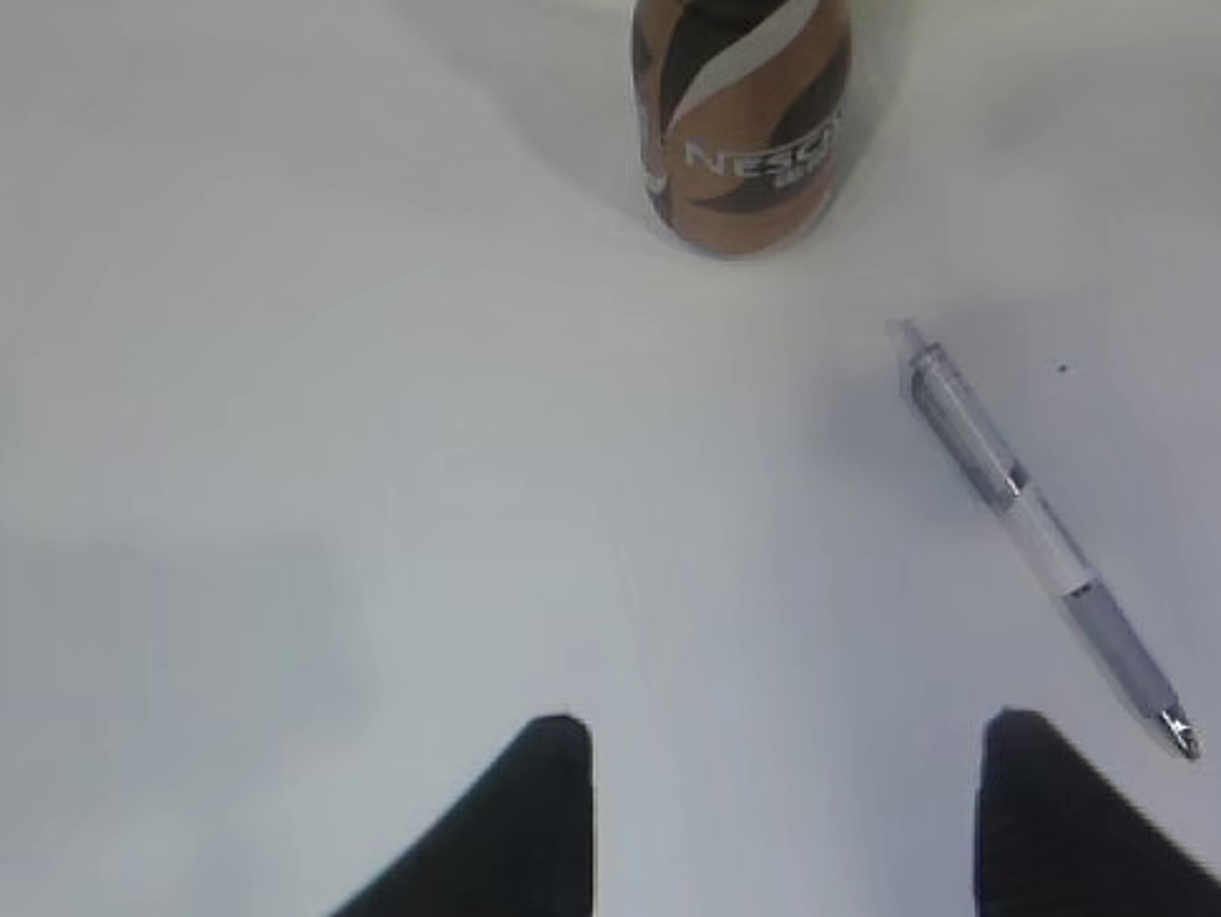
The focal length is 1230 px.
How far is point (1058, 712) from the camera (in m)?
0.348
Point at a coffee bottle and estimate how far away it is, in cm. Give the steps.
Position in the image: (742, 91)
Opposite edges: (634, 86), (847, 86)
Apparent size = 847 − 634 = 213 px
Real size ≈ 5.4 cm
Depth = focal length × real size ÷ apparent size = 1230 × 5.4 ÷ 213 = 31.2 cm
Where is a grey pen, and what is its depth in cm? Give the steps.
Position in the image: (1041, 546)
Opposite edges: (904, 341), (1195, 757)
Apparent size = √((1195 − 904)² + (757 − 341)²) = 508 px
Real size ≈ 14.5 cm
Depth = focal length × real size ÷ apparent size = 1230 × 14.5 ÷ 508 = 35.1 cm
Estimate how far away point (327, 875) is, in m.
0.330
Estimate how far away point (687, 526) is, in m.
0.358
